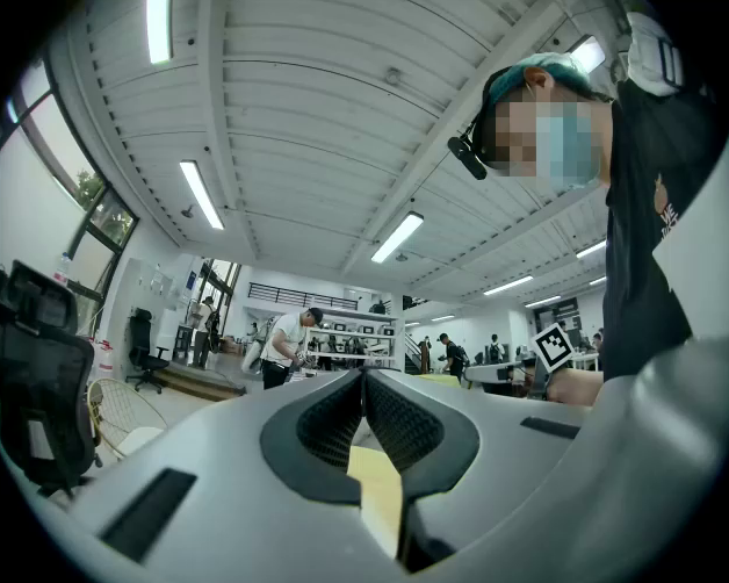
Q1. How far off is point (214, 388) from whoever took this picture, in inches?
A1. Approx. 92.7 in

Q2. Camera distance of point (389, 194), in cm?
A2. Approx. 199.8 cm

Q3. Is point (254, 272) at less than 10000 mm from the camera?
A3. Yes

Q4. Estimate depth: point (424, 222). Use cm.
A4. Approx. 254.2 cm

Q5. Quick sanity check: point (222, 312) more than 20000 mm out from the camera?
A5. No

